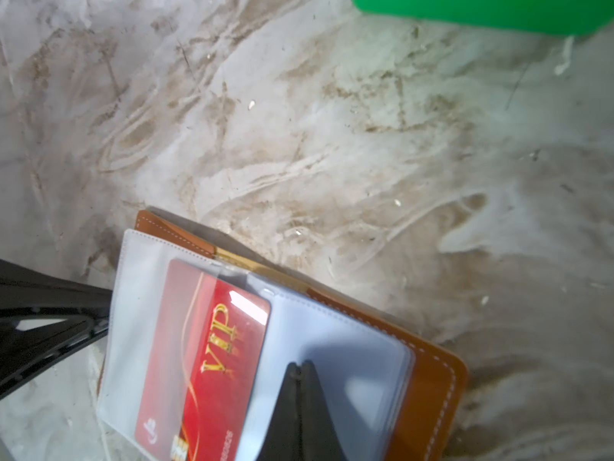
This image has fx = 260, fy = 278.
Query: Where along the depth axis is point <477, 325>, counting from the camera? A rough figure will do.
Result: 86 mm
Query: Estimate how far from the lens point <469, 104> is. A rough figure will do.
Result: 88 mm
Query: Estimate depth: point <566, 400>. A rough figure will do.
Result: 78 mm
